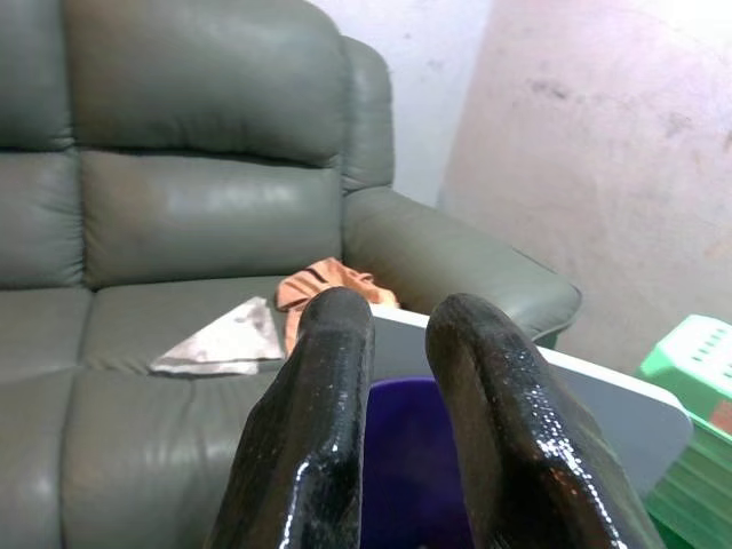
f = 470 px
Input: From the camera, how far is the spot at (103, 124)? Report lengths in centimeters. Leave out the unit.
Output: 86.4
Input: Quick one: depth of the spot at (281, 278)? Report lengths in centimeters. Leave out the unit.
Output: 97.5
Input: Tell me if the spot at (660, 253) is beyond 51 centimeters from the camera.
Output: Yep
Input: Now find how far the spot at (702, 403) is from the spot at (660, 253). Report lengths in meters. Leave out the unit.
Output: 0.458
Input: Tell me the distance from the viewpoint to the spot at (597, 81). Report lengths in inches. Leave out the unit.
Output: 43.9
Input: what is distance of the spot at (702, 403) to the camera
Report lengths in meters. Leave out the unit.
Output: 0.631
